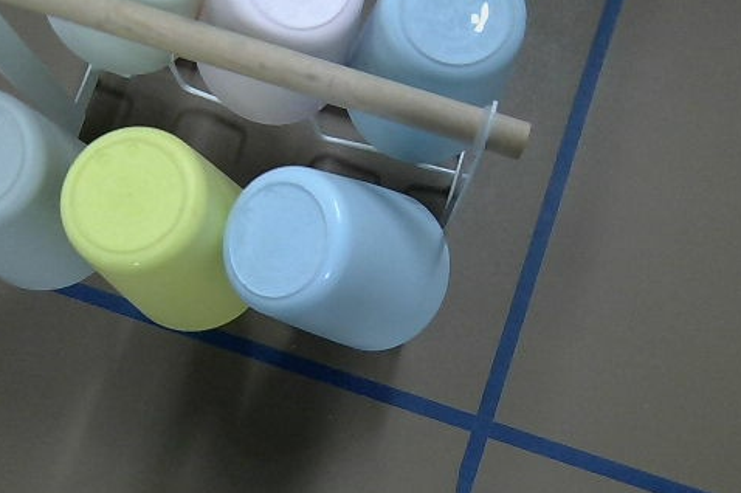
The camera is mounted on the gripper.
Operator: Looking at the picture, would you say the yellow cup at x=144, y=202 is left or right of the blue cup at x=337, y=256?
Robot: left
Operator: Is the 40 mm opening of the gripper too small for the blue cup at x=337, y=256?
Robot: Yep.
